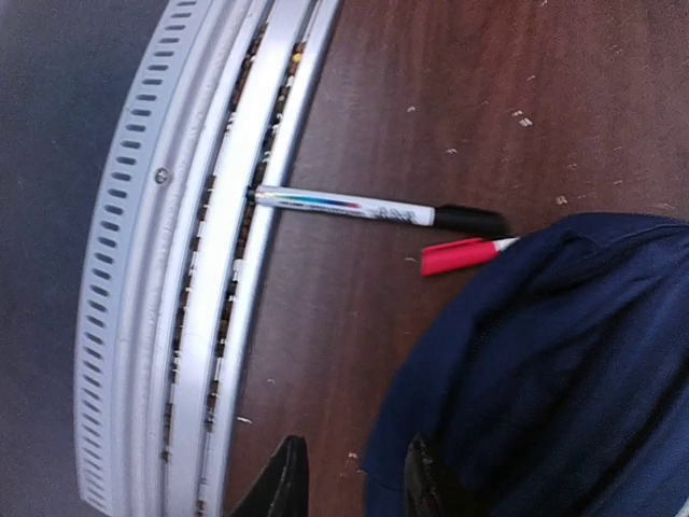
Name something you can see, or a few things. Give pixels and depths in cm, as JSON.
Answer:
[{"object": "red marker", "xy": [459, 255], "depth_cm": 18.5}, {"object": "bag", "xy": [560, 377], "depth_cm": 12.4}, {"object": "black cap", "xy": [470, 221], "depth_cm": 18.6}, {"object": "metal rail", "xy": [194, 269], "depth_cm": 20.3}]

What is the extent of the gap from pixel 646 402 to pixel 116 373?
0.964 ft

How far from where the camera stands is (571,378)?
121 mm

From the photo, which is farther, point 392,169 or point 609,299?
point 392,169

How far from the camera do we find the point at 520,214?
18.9cm

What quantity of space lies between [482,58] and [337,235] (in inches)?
5.51

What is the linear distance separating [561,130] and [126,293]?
0.289 meters

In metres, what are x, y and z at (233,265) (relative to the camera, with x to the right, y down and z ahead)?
(-0.067, 0.005, 0.202)

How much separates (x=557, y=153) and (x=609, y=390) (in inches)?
5.47

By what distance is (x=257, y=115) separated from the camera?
20.0 centimetres

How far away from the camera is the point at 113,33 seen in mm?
207

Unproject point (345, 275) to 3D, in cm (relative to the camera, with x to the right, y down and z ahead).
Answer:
(-0.3, 1.0, 19.6)

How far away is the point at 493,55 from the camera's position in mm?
190

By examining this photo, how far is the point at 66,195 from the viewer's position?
0.682 ft

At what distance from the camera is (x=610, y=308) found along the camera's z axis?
0.376 feet

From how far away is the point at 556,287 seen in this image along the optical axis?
12.6cm

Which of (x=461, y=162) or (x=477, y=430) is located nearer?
(x=477, y=430)
